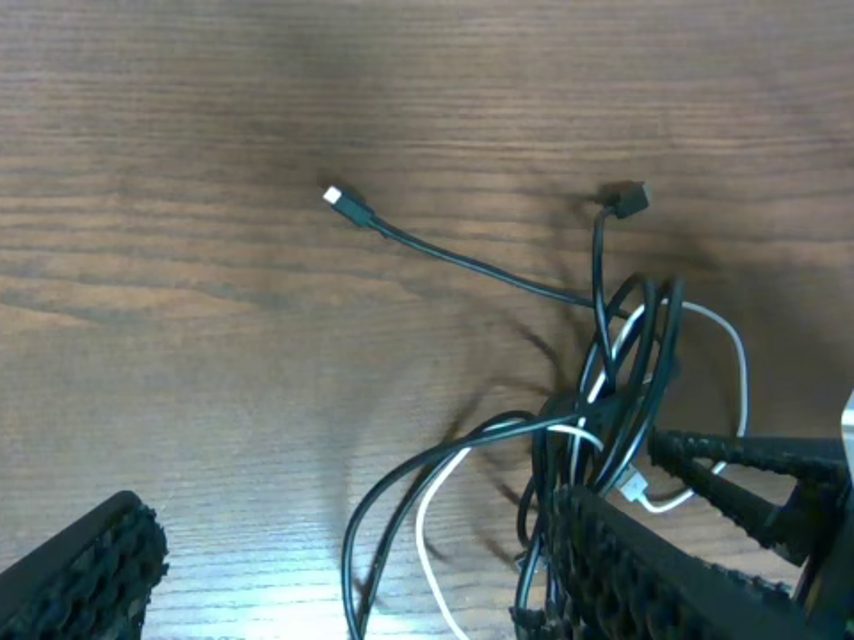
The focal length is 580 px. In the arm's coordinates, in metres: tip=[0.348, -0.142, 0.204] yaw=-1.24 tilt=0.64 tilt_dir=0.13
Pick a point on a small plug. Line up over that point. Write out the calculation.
Small plug: pixel (342, 201)
Spot straight below the gripper: (286, 452)
Gap right in the image ≈ 0.027 m
Gap up in the image ≈ 0.134 m
Image right, in the arm's axes = (cos(yaw), sin(yaw)) = (cos(-1.24), sin(-1.24)) = (0.325, -0.946)
Image up, in the arm's axes = (-sin(yaw), cos(yaw)) = (0.946, 0.325)
Move = gap right × image right + gap up × image up = 0.027 × (0.325, -0.946) + 0.134 × (0.946, 0.325) = (0.136, 0.018) m
Goal = tip + move = (0.348, -0.142) + (0.136, 0.018) = (0.484, -0.124) m
Distance to move = √(0.136² + 0.018²) = 0.137 m
Lined up before the move (within 0.02 m)? 0.137 ≥ 0.02, so no
